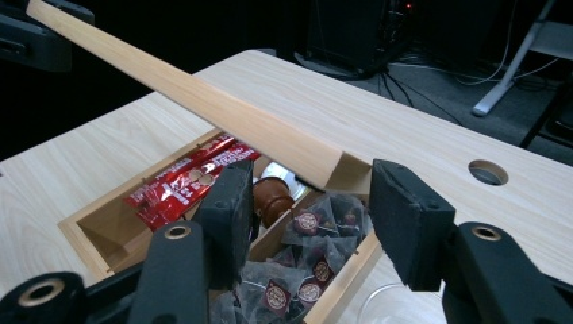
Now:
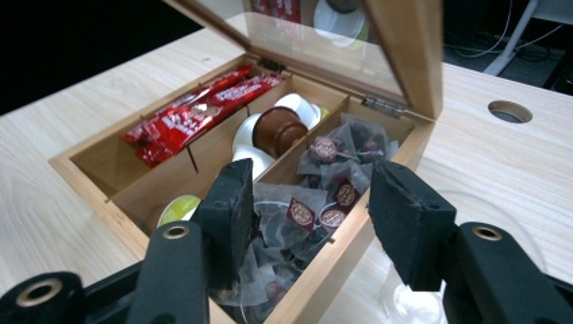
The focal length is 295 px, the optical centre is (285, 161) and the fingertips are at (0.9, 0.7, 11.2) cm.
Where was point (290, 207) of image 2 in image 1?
[267, 291]
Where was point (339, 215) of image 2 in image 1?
[316, 290]
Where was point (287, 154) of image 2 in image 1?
[273, 227]
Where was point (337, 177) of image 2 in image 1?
[315, 253]
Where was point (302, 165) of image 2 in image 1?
[287, 233]
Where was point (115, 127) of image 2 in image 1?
[118, 190]
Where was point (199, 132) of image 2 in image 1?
[194, 202]
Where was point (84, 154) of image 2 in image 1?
[90, 217]
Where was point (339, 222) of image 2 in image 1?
[316, 295]
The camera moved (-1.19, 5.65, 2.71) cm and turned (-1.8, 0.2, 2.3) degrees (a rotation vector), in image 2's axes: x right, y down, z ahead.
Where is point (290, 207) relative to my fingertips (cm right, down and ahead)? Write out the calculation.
Match in image 1: (267, 291)
Lens distortion: small
Corrected for the turn = (267, 291) rotated by (1.8, -0.2, -2.3) degrees = (271, 281)
Shift in y = 281 - 207 = 74 px
Pixels from centre = 281 - 161 = 120 px
Depth = (focal length × move down - pixels from centre × move ahead) / shift = (295 × 5.65 - 120 × 2.71) / 74 = (1666.75 - 325.2) / 74 = 1341.55 / 74 = 18.1 cm
Right of the camera = (x - centre x) × depth / focal length = (290 - 285) × 18.1 / 295 = 0.3 cm
Down from the camera = (y - centre y) × depth / focal length = (207 - 161) × 18.1 / 295 = 2.8 cm
From the fingertips = (right, down, depth) - fingertips = (0.3, 2.8, 18.1) - (0.9, 0.7, 11.2) = (-0.6, 2.1, 6.9) cm
If I closed now, would that point be between the fingertips? no
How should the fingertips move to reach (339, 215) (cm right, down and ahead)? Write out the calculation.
Match in image 1: (316, 290)
Lens distortion: small
Corrected for the turn = (316, 290) rotated by (1.8, -0.2, -2.3) degrees = (319, 278)
Shift in y = 278 - 215 = 63 px
Pixels from centre = 278 - 161 = 117 px
Depth = (focal length × move down - pixels from centre × move ahead) / shift = (295 × 5.65 - 117 × 2.71) / 63 = (1666.75 - 317.07) / 63 = 1349.68 / 63 = 21.4 cm
Right of the camera = (x - centre x) × depth / focal length = (339 - 285) × 21.4 / 295 = 3.9 cm
Down from the camera = (y - centre y) × depth / focal length = (215 - 161) × 21.4 / 295 = 3.9 cm
From the fingertips = (right, down, depth) - fingertips = (3.9, 3.9, 21.4) - (0.9, 0.7, 11.2) = (3.0, 3.2, 10.2) cm
If I closed now, would that point be between the fingertips? no
